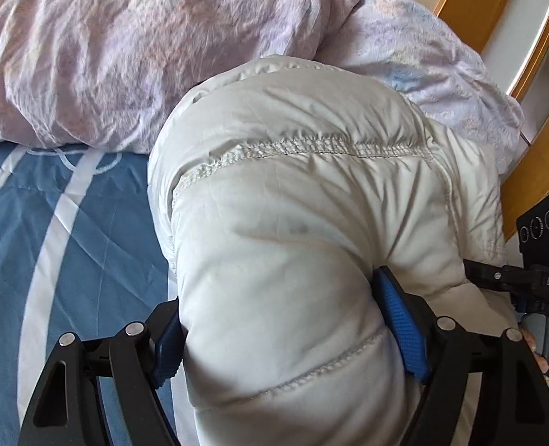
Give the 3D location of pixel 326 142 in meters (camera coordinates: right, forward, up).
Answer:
(0.023, 0.112, 0.036)

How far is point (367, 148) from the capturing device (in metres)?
0.119

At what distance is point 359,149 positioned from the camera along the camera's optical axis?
116mm

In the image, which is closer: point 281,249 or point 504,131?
point 281,249

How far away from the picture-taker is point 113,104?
220mm

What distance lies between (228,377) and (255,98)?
12.5 cm

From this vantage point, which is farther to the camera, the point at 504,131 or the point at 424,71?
the point at 504,131

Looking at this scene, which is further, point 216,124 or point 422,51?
point 422,51

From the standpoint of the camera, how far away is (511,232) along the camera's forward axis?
3.495ft

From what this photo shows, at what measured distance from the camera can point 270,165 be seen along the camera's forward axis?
0.102m

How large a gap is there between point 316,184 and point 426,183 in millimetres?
69

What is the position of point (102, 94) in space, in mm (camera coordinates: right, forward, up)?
(-187, 208, 132)

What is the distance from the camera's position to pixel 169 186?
0.111 meters

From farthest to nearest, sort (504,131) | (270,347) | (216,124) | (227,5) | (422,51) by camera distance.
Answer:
1. (504,131)
2. (422,51)
3. (227,5)
4. (216,124)
5. (270,347)

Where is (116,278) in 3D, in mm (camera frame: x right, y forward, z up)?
(-133, 186, -48)

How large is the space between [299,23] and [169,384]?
368mm

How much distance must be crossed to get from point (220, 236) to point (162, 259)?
0.150 meters

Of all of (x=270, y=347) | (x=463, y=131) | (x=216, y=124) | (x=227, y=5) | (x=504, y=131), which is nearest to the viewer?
(x=270, y=347)

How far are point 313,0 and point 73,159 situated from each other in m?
0.349

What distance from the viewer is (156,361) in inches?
2.76

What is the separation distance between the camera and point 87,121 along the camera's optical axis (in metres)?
0.222

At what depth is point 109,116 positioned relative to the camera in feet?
0.747

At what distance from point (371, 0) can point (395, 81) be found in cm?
13.3
